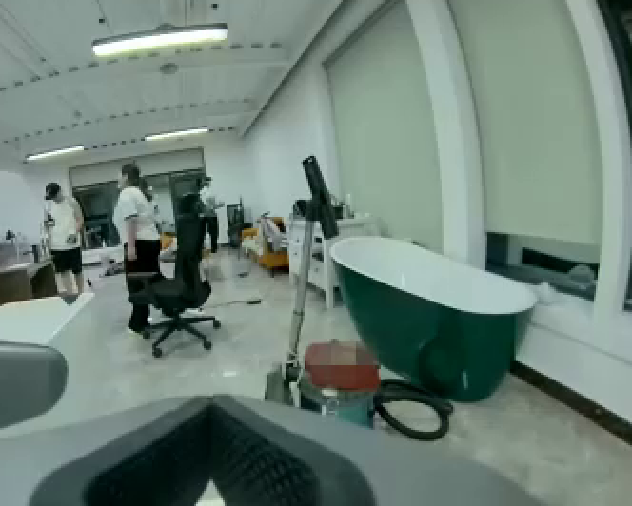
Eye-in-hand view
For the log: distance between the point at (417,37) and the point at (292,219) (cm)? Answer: approximately 201 centimetres
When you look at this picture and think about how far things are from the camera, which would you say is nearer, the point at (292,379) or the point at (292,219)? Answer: the point at (292,379)
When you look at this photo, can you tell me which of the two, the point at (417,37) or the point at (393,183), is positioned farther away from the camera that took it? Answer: the point at (393,183)
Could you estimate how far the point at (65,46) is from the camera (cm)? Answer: approximately 169 centimetres
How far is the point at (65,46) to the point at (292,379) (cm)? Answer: approximately 337 centimetres
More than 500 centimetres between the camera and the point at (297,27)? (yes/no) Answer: no
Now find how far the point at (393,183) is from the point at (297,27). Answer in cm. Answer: approximately 198 centimetres
